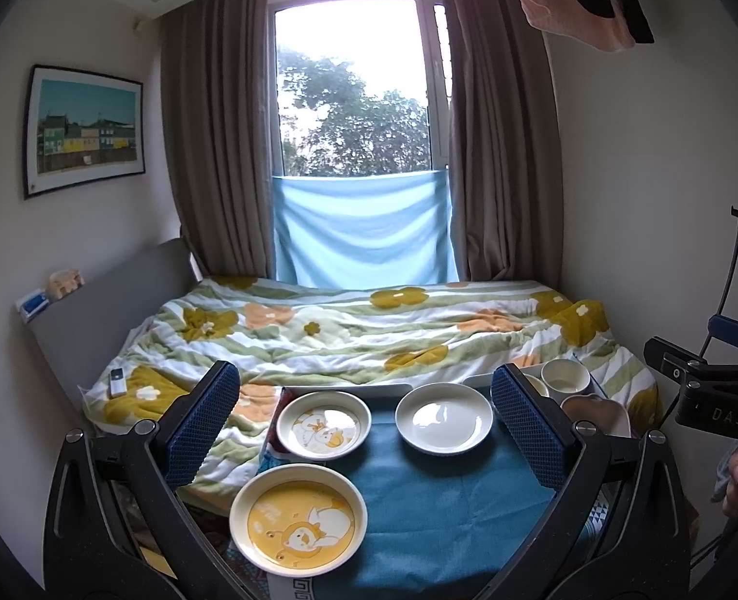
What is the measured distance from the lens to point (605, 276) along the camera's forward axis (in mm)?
1085

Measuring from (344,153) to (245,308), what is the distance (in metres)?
0.987

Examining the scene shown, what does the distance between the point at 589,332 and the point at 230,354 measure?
134.4 cm

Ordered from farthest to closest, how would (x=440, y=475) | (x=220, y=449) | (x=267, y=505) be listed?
1. (x=220, y=449)
2. (x=440, y=475)
3. (x=267, y=505)

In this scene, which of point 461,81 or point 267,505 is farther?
point 461,81

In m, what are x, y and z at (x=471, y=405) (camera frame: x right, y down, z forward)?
(0.201, 0.210, 0.539)

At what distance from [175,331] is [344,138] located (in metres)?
1.307

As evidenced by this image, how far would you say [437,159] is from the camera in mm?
1528

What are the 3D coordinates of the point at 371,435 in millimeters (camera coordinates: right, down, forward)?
(5, 255, 522)

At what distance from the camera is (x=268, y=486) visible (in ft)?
1.304

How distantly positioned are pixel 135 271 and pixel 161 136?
0.788m

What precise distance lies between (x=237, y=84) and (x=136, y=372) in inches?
55.21

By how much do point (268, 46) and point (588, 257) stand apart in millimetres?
2030

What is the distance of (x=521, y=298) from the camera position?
1277 mm

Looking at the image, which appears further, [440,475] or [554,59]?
[554,59]

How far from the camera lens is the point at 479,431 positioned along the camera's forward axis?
47.8cm

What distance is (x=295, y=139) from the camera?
4.848 ft

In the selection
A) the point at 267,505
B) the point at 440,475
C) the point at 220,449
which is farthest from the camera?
the point at 220,449

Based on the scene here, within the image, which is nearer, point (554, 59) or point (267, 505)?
point (267, 505)

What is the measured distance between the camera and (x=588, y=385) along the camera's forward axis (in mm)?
466

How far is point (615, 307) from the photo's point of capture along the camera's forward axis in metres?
1.021

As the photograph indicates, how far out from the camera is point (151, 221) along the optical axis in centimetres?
121.7

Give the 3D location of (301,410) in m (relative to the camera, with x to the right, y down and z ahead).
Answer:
(-0.138, 0.228, 0.573)
